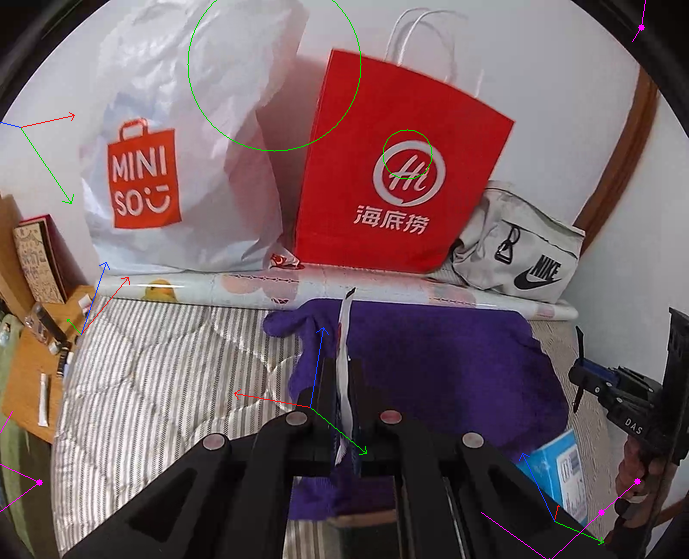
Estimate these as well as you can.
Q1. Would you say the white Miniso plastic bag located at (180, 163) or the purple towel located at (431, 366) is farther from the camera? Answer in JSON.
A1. {"result": "purple towel"}

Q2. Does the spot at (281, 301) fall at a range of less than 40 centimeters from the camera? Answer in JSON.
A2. {"result": true}

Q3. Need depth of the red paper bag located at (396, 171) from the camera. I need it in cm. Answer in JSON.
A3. {"result_cm": 26.1}

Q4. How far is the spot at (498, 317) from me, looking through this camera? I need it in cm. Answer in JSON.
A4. {"result_cm": 34.1}

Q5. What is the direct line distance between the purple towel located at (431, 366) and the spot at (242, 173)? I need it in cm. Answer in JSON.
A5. {"result_cm": 28.7}

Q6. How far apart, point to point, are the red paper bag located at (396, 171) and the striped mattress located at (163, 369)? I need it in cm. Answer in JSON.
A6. {"result_cm": 32.3}

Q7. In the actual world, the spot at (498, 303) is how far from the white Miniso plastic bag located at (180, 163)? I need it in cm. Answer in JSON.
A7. {"result_cm": 43.0}

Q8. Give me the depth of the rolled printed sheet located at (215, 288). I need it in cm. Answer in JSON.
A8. {"result_cm": 25.9}

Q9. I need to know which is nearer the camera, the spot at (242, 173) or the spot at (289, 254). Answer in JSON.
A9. {"result": "spot at (242, 173)"}

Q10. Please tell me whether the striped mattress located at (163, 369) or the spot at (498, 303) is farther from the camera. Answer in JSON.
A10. {"result": "spot at (498, 303)"}

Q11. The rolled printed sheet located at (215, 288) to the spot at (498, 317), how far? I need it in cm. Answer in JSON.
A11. {"result_cm": 37.8}

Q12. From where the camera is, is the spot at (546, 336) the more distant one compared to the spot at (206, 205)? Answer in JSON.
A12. {"result": true}

